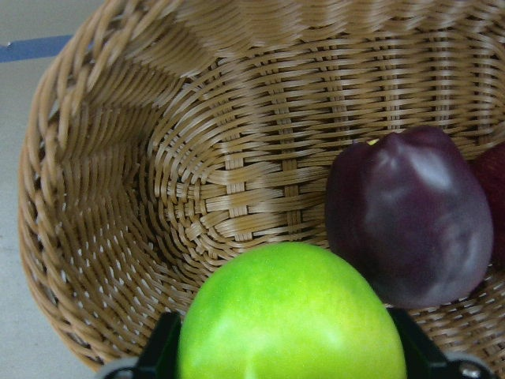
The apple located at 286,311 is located 1.6 in from the end effector's fingertips.
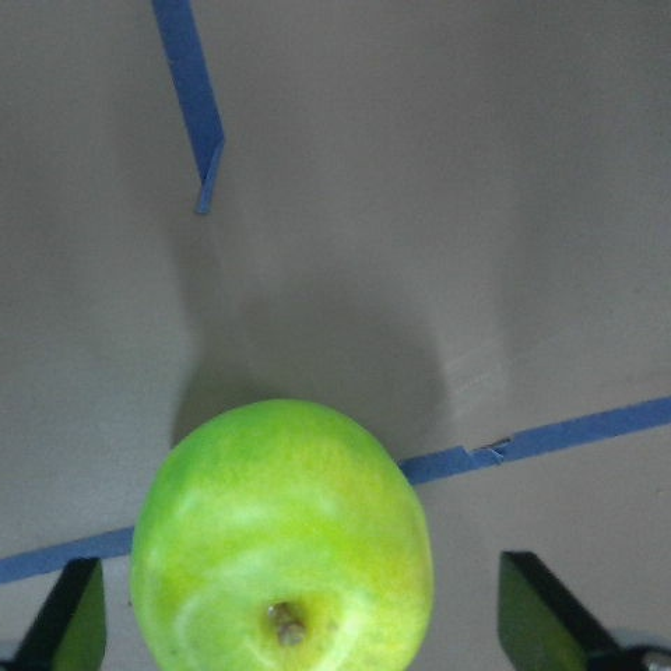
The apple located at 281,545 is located 0.6 in from the end effector's fingertips.
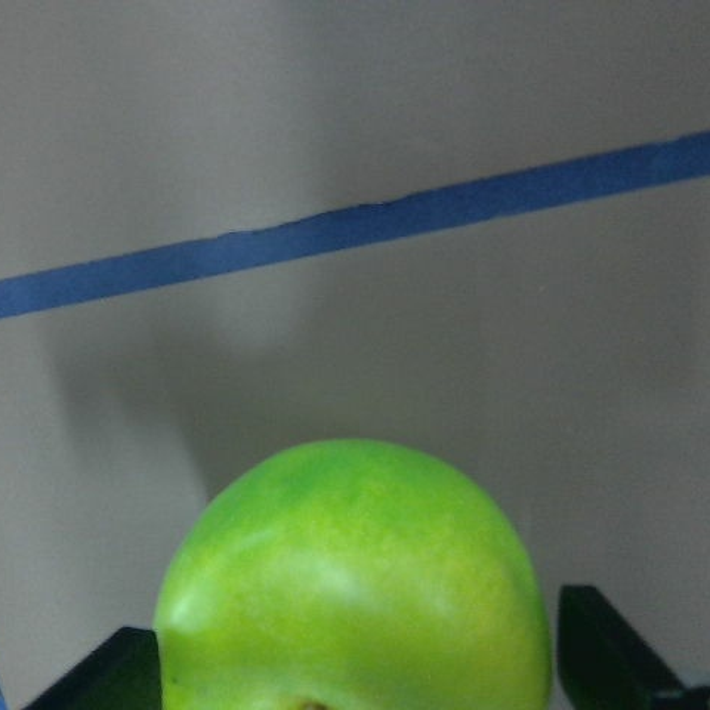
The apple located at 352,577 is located 1.0 in from the end effector's fingertips.
